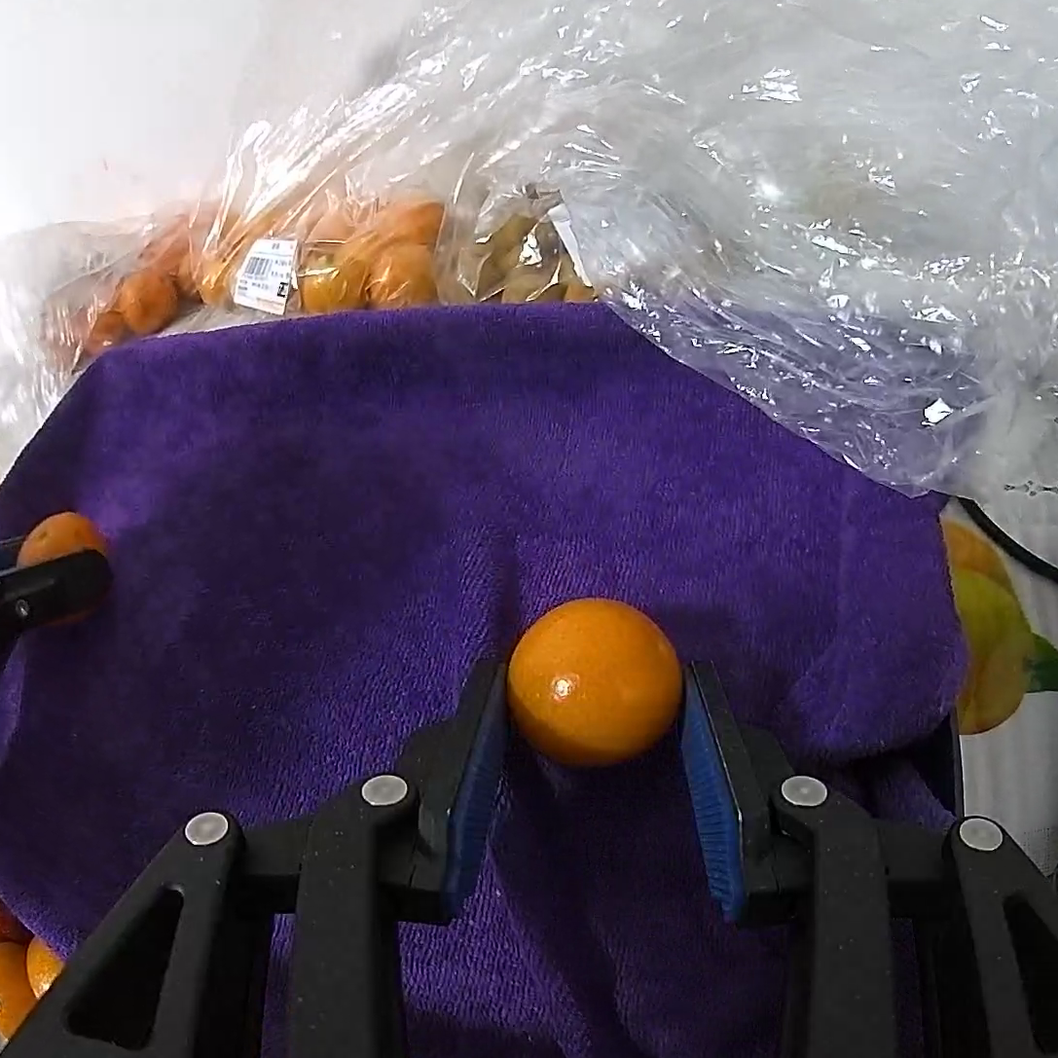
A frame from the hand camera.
one word, left or right: which side of the orange seen at (591, 677) is the purple towel seen at (337, 510) on in the picture? Left.
Is the orange seen at (591, 677) too wide to be grasped by fingers that can open only to 2 cm? Return a boolean. True
To place the purple towel seen at (337, 510) at the orange seen at (591, 677), would a person move it down or up in the picture? Down.
If the gripper picked up the purple towel seen at (337, 510), would it bring it closer to the camera or farther from the camera to place it at the orange seen at (591, 677)? Closer.
